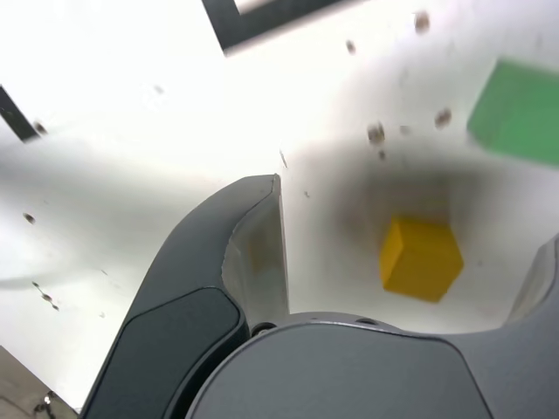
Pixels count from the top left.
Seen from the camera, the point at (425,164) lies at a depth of 22.4 cm.
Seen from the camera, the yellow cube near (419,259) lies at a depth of 22.1 cm.
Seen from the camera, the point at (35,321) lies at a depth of 42.1 cm.
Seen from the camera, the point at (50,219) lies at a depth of 31.6 cm.
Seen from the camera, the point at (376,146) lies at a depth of 22.3 cm.
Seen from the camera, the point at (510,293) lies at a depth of 26.9 cm.
